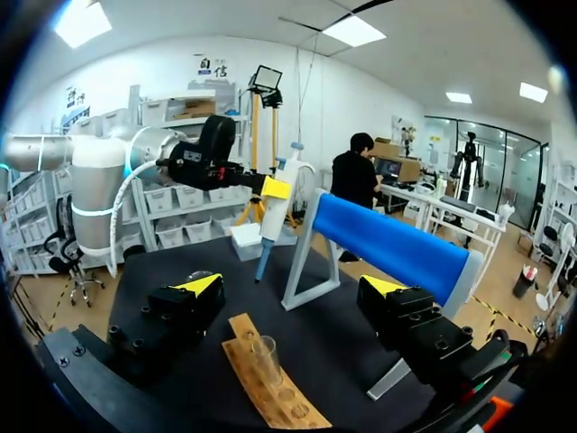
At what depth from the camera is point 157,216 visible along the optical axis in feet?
4.948

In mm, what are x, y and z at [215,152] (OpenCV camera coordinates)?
(-108, -83, 245)

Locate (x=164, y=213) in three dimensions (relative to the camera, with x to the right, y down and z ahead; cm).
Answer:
(-122.9, 2.7, 153.4)

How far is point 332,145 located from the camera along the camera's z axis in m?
2.879

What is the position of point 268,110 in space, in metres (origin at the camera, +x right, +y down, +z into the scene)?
(-0.311, -1.287, 2.201)

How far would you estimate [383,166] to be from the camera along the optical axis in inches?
78.75

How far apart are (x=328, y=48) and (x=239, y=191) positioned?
8.115 feet

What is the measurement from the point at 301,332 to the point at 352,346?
0.111m

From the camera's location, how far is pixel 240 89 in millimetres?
1943

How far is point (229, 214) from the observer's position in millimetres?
2151

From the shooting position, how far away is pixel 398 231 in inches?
8.39

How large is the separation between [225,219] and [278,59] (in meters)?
2.227

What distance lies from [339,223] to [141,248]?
1.957 metres

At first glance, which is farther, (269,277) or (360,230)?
(269,277)

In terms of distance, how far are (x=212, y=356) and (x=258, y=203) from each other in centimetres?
166.6

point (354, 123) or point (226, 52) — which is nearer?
point (226, 52)

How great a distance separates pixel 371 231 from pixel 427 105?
611.4cm

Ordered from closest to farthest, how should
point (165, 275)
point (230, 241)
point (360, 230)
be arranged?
point (360, 230), point (165, 275), point (230, 241)

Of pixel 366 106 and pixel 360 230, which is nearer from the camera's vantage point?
pixel 360 230

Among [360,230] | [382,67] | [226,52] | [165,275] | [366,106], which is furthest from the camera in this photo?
[366,106]

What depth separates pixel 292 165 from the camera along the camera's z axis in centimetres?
25.9

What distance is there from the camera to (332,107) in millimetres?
2666

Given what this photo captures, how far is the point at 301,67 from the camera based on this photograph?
219.7 centimetres
